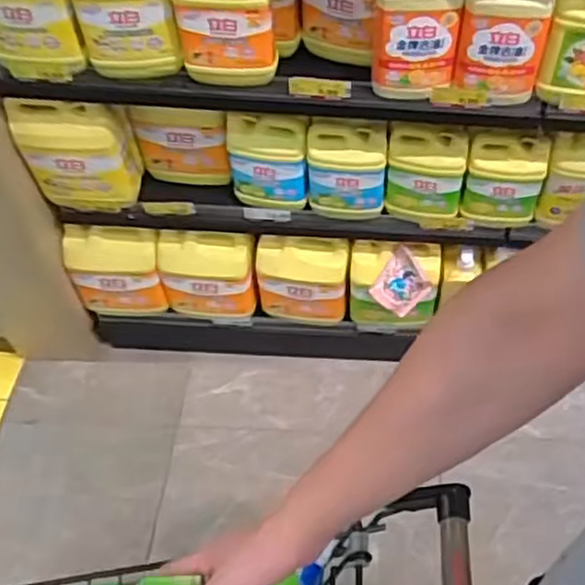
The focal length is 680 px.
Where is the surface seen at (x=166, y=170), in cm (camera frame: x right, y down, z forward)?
(-25.9, -26.0, 147.2)

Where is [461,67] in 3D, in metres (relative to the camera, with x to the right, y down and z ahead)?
(0.268, -0.359, 1.035)

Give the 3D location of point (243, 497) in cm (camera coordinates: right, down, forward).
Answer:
(-10.2, 46.2, 164.6)

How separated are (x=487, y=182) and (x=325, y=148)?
317 millimetres

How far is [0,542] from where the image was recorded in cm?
166.8

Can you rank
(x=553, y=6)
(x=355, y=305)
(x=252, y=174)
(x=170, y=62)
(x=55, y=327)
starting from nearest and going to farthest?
(x=553, y=6), (x=170, y=62), (x=252, y=174), (x=355, y=305), (x=55, y=327)

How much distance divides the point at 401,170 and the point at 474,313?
2.828ft

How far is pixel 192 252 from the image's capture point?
5.059 ft

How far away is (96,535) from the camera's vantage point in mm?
1624

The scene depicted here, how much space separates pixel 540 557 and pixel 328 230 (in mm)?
855

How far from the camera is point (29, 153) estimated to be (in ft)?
4.39

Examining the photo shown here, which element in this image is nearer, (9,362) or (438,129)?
(438,129)

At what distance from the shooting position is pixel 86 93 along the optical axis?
3.938ft

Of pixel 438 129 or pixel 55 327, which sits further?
pixel 55 327

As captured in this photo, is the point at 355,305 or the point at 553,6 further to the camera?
the point at 355,305

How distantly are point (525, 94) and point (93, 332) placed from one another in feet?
3.94

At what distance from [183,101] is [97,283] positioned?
1.951 feet

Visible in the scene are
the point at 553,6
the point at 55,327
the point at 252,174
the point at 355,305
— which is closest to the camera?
the point at 553,6

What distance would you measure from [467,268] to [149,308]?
0.76 m

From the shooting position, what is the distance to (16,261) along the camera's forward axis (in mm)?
1552

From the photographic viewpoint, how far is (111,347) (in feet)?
6.05

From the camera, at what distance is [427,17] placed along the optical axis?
969mm

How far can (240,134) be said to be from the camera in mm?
1296
